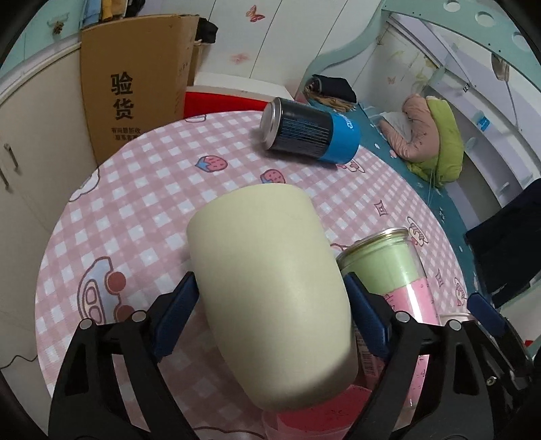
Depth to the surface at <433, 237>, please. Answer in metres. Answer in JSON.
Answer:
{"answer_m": 0.270}
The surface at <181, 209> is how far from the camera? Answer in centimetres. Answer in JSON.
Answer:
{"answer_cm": 16.3}
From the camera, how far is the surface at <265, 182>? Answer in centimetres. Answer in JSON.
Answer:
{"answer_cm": 21.1}
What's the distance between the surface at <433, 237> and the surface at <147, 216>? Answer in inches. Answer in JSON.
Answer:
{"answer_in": 15.6}
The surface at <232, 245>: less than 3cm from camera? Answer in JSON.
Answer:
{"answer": false}
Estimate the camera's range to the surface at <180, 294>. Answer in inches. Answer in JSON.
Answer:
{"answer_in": 3.5}
